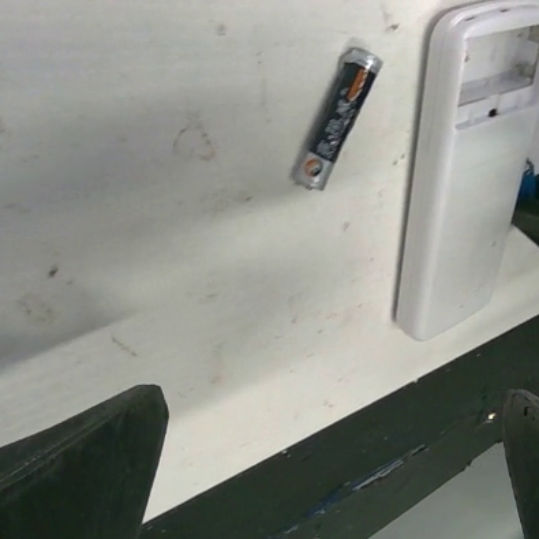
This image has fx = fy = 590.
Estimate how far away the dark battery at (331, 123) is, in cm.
16.9
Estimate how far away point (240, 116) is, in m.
0.161
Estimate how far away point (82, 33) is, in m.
0.124
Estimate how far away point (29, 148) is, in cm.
12.9
